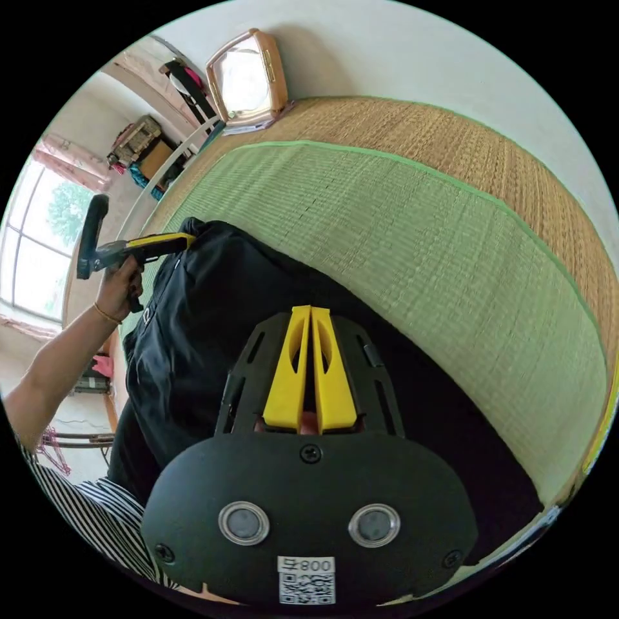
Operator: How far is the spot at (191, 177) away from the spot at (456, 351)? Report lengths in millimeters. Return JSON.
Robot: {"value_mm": 706}
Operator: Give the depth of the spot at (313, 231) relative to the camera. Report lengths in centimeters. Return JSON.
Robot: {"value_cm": 18.4}
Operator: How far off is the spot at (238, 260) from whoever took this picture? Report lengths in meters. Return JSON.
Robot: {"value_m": 0.203}
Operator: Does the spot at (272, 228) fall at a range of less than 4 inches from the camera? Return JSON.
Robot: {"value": false}
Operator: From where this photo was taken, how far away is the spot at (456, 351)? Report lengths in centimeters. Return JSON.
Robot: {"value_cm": 11.6}
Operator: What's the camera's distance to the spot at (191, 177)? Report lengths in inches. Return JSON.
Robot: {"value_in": 15.0}
